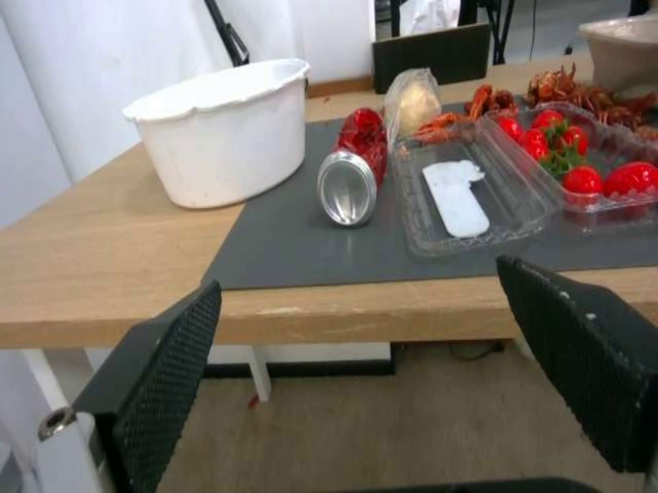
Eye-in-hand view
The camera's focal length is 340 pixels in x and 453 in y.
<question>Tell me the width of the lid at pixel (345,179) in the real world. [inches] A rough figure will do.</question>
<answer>2</answer>
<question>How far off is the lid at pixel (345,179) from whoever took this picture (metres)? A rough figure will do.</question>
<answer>0.30</answer>
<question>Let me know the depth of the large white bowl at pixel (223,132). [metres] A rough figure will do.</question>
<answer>0.35</answer>
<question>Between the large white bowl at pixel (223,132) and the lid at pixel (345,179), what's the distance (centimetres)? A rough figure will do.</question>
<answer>15</answer>
